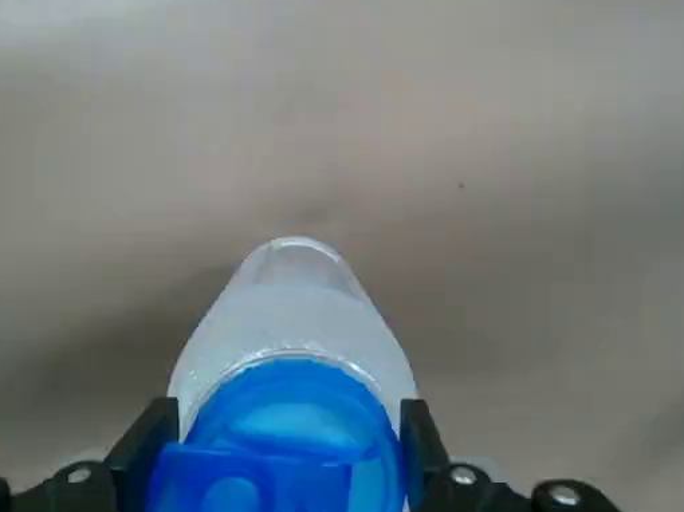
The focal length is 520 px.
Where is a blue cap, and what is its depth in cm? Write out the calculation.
Pixel: (285, 472)
Edge pixels: (158, 460), (400, 460)
Apparent span = 400 - 158 = 242 px
Real span: about 5.9 cm
Distance = focal length * real span / apparent span = 520 * 5.9 / 242 = 12.7 cm
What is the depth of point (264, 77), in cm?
40.0
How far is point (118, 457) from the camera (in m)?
0.112
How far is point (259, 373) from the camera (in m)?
0.140
